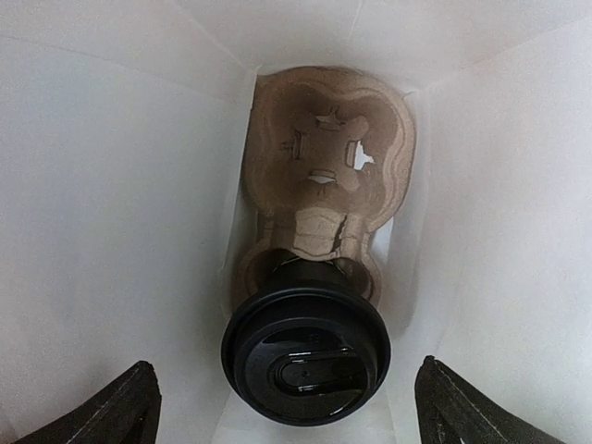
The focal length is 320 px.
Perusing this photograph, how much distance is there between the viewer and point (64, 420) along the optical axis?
53mm

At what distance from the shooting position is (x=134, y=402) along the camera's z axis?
76 millimetres

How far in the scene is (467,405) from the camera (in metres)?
0.064

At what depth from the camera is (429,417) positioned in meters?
0.083

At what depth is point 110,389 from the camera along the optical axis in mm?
71

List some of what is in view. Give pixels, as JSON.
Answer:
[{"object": "carrier", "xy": [324, 157]}]
